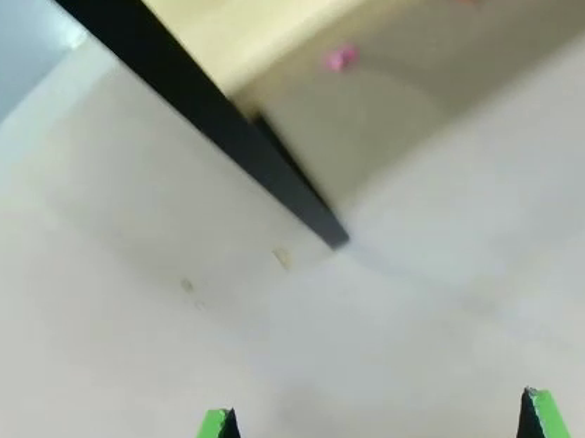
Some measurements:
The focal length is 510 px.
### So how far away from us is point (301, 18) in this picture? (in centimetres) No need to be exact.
12 centimetres

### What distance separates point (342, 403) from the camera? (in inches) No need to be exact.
10 inches

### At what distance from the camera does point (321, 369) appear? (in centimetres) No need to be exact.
26 centimetres

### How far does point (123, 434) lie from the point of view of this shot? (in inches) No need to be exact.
11 inches

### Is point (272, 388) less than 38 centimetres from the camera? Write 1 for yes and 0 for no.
1

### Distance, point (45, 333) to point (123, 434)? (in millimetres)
88 millimetres

